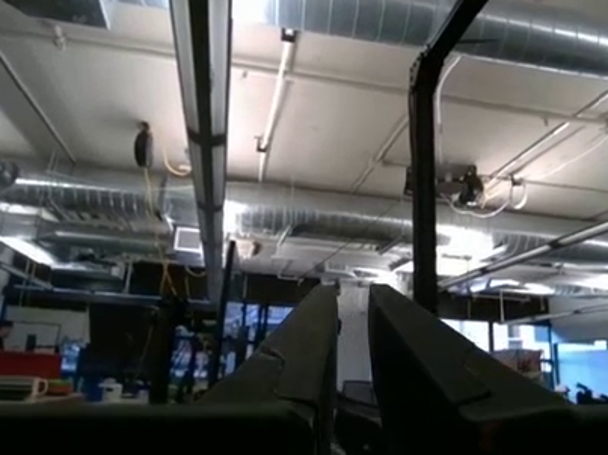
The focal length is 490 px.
If you measured from the camera, would the point at <184, 68> or the point at <249, 145> be closer?
1. the point at <184, 68>
2. the point at <249, 145>
Answer: 1
The point at <39, 274> nearer to the lens than the point at <409, 42>?
1. No
2. Yes
Answer: 1
How far off is the point at <605, 122> from whoever took this picture?
1. 2.04 m
2. 3.43 m
Answer: 2
